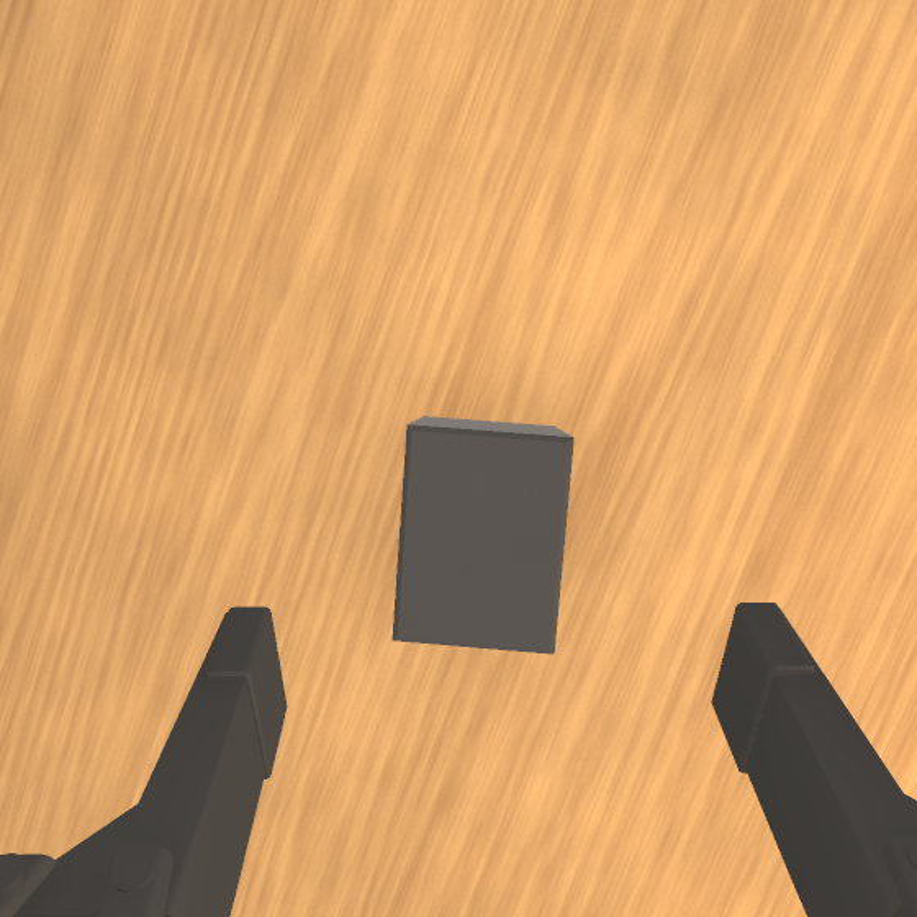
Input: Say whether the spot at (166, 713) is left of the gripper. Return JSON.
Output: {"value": true}
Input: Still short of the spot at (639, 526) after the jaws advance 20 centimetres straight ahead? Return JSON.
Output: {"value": false}
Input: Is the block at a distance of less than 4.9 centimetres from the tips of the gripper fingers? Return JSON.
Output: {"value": true}
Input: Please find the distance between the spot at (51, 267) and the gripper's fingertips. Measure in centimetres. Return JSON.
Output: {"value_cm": 17.4}
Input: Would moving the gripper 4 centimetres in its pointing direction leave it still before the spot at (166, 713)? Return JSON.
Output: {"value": true}
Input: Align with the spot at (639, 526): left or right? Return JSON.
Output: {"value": "right"}
